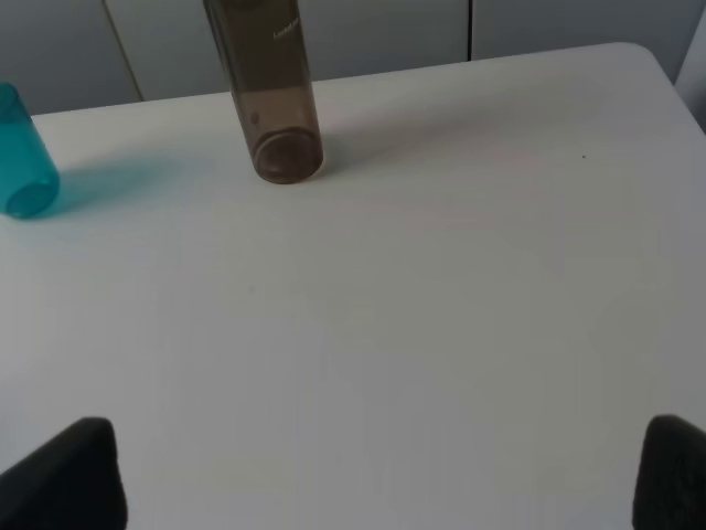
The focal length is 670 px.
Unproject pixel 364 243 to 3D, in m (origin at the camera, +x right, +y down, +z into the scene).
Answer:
(0.006, -0.015, 0.444)

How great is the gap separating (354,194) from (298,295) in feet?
0.343

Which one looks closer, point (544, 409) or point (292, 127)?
point (544, 409)

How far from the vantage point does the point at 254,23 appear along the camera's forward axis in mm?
417

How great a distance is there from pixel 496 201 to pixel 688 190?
124 mm

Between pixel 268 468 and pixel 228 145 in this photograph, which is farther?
pixel 228 145

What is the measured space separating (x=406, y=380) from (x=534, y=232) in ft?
0.468

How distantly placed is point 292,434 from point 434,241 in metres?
0.163

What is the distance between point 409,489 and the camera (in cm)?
31.3

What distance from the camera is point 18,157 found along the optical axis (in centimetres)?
48.3

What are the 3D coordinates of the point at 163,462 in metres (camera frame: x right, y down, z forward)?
(-0.096, 0.098, 0.339)

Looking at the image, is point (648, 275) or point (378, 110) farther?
point (378, 110)

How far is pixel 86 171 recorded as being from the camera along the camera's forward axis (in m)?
0.540

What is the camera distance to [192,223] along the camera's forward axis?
481mm

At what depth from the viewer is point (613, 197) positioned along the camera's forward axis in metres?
0.451

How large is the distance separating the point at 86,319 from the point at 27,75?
18.68 inches

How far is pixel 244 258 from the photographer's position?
1.465 feet

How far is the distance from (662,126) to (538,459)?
30.4 centimetres

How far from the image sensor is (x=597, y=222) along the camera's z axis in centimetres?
43.5

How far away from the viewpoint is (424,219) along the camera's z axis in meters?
0.456

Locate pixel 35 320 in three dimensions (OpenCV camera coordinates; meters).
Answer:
(-0.201, 0.034, 0.427)
